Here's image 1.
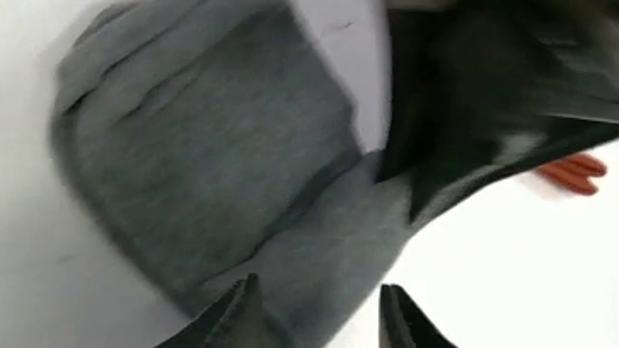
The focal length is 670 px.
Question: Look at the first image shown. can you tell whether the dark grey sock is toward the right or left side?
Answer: left

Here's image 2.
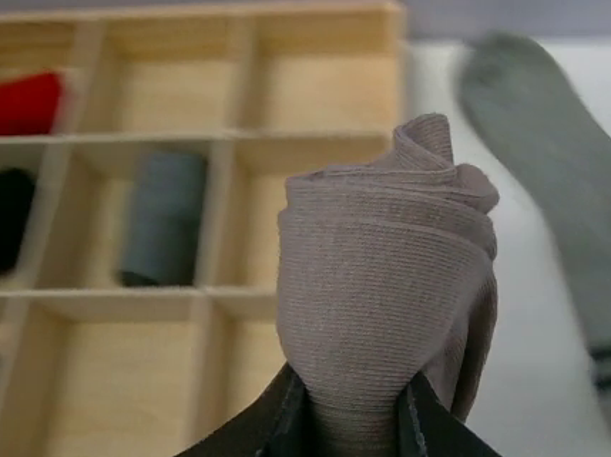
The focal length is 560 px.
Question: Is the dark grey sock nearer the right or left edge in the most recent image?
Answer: left

